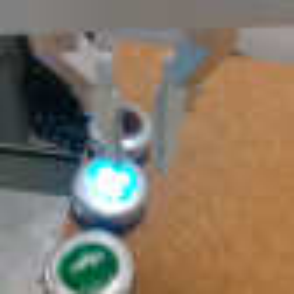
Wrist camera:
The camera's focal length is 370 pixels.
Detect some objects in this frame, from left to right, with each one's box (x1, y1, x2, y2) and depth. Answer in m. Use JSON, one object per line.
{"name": "round silver tin", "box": [46, 231, 133, 294], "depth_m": 0.268}
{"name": "round silver tin", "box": [74, 158, 147, 231], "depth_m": 0.312}
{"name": "round silver tin", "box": [88, 105, 154, 161], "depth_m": 0.362}

